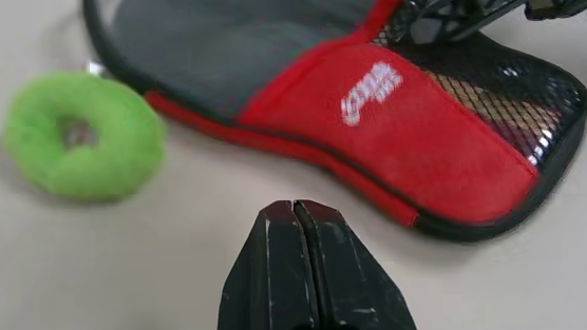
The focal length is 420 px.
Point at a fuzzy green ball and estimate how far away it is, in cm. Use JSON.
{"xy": [81, 135], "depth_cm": 19.2}
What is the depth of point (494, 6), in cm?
20.3
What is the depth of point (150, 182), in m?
0.20
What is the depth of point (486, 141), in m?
0.18
